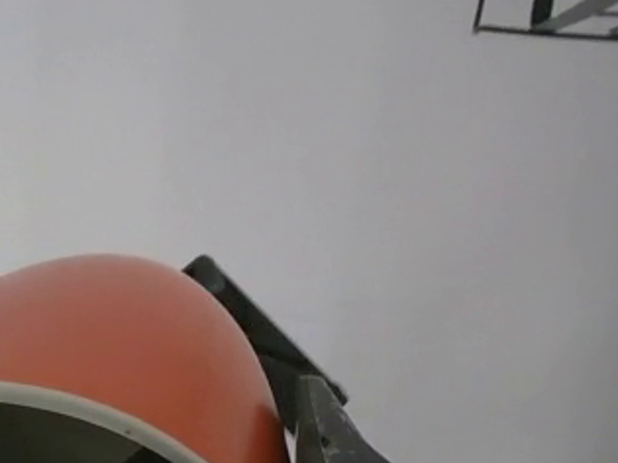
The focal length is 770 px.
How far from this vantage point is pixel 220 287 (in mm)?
278

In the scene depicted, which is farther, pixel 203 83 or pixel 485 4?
pixel 203 83

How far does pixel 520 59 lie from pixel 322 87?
164 mm

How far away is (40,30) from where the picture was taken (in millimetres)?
691

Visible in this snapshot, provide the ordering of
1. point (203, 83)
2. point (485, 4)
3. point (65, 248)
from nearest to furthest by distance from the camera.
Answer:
point (485, 4) → point (203, 83) → point (65, 248)

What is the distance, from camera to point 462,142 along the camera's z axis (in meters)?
0.66

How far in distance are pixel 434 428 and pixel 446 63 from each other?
1.080 ft

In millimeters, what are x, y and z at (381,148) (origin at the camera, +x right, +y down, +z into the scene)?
(62, -71, 671)

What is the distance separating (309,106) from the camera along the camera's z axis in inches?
26.50

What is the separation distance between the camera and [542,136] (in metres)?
0.65

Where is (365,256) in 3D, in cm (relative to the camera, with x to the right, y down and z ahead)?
(5.1, 2.3, 69.2)

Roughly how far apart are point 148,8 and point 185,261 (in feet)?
0.74

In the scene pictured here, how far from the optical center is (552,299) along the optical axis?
67.6 centimetres

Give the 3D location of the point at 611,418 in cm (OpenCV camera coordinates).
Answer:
(27.2, 16.9, 69.0)

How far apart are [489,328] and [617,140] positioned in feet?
0.63

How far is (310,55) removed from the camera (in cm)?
66.5

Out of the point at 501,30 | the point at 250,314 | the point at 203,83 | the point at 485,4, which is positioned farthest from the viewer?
the point at 203,83

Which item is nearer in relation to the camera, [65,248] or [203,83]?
[203,83]

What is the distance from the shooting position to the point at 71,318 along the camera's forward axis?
0.352 ft

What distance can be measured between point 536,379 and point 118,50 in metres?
0.47

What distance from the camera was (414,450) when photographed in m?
0.72

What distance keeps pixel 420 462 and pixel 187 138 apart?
0.37 m

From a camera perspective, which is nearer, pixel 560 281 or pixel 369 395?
pixel 560 281
